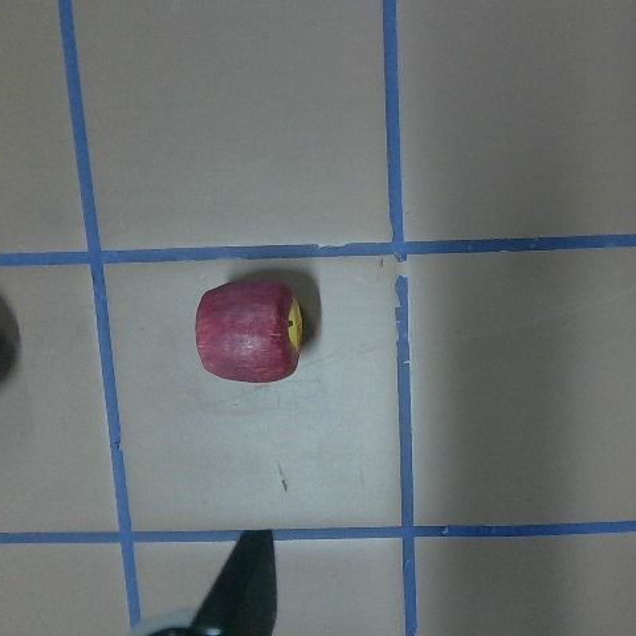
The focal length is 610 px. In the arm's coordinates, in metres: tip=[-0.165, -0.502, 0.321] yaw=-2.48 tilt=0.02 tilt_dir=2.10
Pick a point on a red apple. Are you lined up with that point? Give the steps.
Red apple: pixel (253, 330)
Going straight down, the gripper lands at: (430, 336)
Offset right in the image ~ -0.123 m
Offset up in the image ~ 0.017 m
Image right, in the arm's axes = (cos(yaw), sin(yaw)) = (cos(-2.48), sin(-2.48)) = (-0.789, -0.614)
Image up, in the arm's axes = (-sin(yaw), cos(yaw)) = (0.614, -0.789)
Move = offset right * image right + offset up * image up = -0.123 * (-0.789, -0.614) + 0.017 * (0.614, -0.789) = (0.107, 0.062) m
Target = tip + move = (-0.165, -0.502) + (0.107, 0.062) = (-0.058, -0.440) m
Length of the move = sqrt(0.107**2 + 0.062**2) = 0.124 m
Lined up (within 0.02 m)? 0.124 >= 0.02, so no
